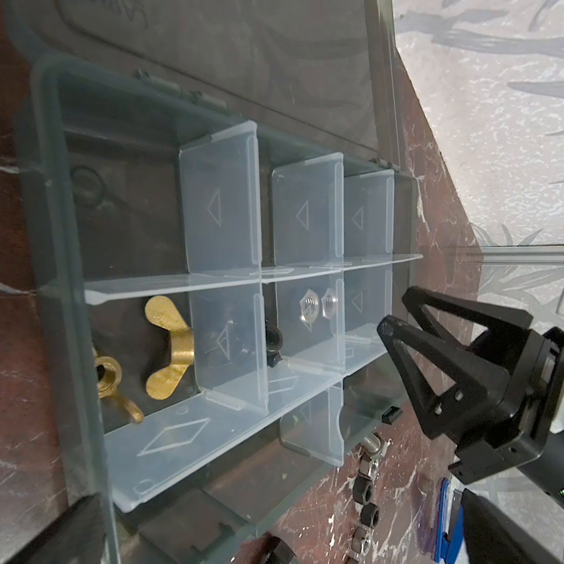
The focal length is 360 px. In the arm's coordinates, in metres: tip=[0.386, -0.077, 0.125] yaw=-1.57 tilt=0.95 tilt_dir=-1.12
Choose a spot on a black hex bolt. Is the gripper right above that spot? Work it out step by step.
Black hex bolt: at (280, 561)
Where the gripper would land: (89, 418)
Offset right in the picture ≈ 0.122 m
Offset up in the picture ≈ -0.136 m
Picture right, in the arm's axes = (cos(yaw), sin(yaw)) = (cos(-1.57), sin(-1.57)) = (0.001, -1.000)
Picture up, in the arm's axes = (-sin(yaw), cos(yaw)) = (1.000, 0.001)
Move = offset right × picture right + offset up × picture up = 0.122 × (0.001, -1.000) + (-0.136) × (1.000, 0.001) = (-0.136, -0.122) m
New position = tip + move = (0.386, -0.077) + (-0.136, -0.122) = (0.250, -0.199) m
Length of the move = √((-0.136)² + (-0.122)²) = 0.183 m
Lined up (within 0.02 m)? 0.183 ≥ 0.02, so no
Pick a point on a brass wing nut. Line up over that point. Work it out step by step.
Brass wing nut: at (160, 311)
Where the gripper would land: (89, 418)
Offset right in the picture ≈ 0.032 m
Offset up in the picture ≈ 0.045 m
Picture right, in the arm's axes = (cos(yaw), sin(yaw)) = (cos(-1.57), sin(-1.57)) = (0.001, -1.000)
Picture up, in the arm's axes = (-sin(yaw), cos(yaw)) = (1.000, 0.001)
Move = offset right × picture right + offset up × picture up = 0.032 × (0.001, -1.000) + 0.045 × (1.000, 0.001) = (0.045, -0.032) m
New position = tip + move = (0.386, -0.077) + (0.045, -0.032) = (0.431, -0.109) m
Length of the move = √(0.045² + (-0.032)²) = 0.055 m
Lined up to begin with (within 0.02 m)? 0.055 ≥ 0.02, so no
